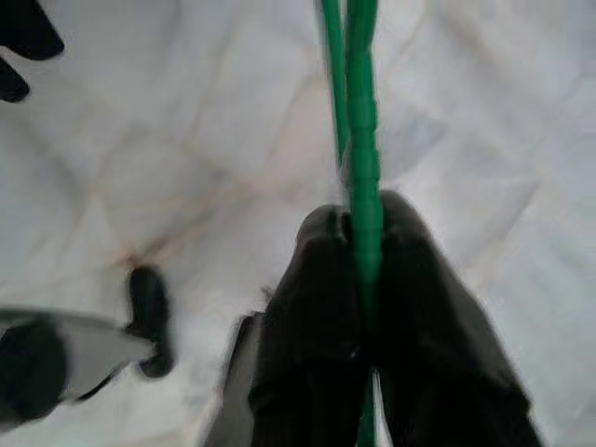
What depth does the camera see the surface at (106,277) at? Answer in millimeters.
671 mm

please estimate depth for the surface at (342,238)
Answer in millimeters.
70 mm

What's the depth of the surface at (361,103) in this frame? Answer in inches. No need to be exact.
3 in

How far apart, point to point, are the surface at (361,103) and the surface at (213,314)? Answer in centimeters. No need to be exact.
65 cm

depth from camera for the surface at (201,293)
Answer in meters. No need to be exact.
0.66 m

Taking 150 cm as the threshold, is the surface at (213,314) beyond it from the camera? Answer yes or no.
no

